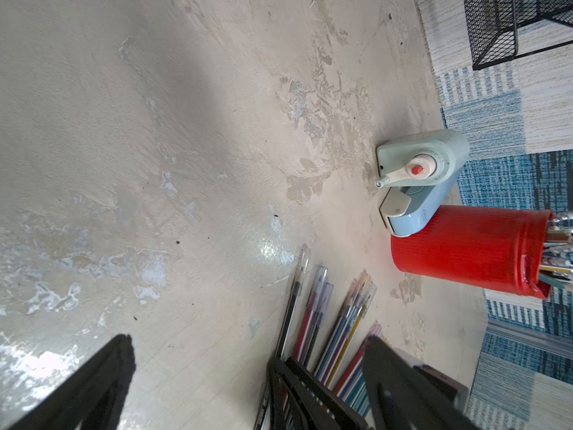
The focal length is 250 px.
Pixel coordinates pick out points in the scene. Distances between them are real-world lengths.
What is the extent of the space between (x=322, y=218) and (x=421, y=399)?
0.224 m

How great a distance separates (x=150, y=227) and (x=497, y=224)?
0.385 meters

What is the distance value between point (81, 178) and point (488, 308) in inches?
41.28

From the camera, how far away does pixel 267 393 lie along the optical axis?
24.9 cm

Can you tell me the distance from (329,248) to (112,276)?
0.739 feet

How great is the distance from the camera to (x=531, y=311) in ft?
2.610

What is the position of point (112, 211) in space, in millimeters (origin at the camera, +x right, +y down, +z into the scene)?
(-114, -2, 151)

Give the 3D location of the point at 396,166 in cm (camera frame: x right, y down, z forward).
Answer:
(14.2, -6.1, 35.9)

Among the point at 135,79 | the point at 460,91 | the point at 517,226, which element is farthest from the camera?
the point at 460,91

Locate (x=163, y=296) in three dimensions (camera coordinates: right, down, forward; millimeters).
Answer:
(-91, 56, 176)

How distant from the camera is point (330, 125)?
0.304 meters

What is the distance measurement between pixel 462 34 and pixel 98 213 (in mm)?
614

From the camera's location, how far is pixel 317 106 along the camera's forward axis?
0.940ft

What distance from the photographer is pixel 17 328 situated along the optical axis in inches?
4.78

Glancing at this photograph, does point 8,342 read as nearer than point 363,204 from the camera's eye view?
Yes

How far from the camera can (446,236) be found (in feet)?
1.209

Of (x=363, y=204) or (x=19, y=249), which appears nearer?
(x=19, y=249)

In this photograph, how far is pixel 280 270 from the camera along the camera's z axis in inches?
10.06

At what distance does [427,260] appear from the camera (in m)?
0.386

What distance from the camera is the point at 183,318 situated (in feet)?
0.614

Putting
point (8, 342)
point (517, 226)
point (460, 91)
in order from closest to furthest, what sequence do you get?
1. point (8, 342)
2. point (517, 226)
3. point (460, 91)

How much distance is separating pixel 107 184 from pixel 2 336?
3.70 inches

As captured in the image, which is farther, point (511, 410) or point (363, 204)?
point (511, 410)
